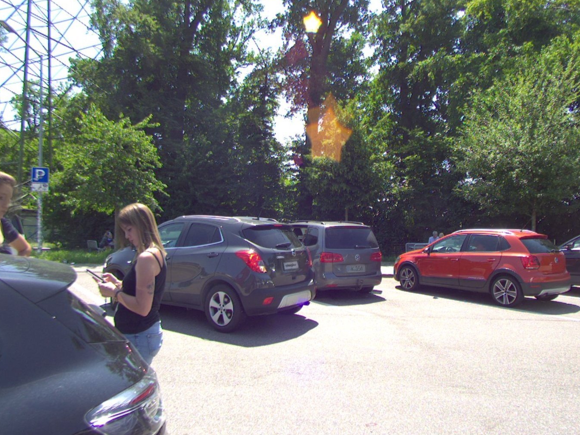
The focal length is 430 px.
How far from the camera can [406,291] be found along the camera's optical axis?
9.91m

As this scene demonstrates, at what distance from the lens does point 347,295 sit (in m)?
9.27

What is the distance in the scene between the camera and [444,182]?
969 inches

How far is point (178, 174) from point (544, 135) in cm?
1946

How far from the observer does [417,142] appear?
2581cm

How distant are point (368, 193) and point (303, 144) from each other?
9479mm

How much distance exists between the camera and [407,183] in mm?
27284

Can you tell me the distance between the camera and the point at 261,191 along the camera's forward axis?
91.4ft

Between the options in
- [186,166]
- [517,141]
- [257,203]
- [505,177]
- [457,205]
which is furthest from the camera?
[257,203]

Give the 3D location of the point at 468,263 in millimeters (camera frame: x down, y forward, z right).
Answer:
(931, 8927, 3777)

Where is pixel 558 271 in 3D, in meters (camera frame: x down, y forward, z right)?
(1.00, 8.08, 5.17)

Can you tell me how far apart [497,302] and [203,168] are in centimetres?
2105

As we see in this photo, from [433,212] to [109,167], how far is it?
17.2 m

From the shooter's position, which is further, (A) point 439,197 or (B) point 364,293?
(A) point 439,197

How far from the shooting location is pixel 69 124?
28359mm

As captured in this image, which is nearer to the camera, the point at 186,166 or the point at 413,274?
the point at 413,274

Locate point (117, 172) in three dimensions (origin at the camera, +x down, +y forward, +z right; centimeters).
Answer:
(-181, 1788, -716)

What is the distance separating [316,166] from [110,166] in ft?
29.4

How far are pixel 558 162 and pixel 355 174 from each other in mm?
7721

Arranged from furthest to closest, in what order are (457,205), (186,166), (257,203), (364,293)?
(257,203) > (186,166) > (457,205) > (364,293)

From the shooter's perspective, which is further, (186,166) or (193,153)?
(193,153)

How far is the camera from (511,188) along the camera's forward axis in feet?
58.9

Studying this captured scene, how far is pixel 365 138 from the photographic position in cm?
1855
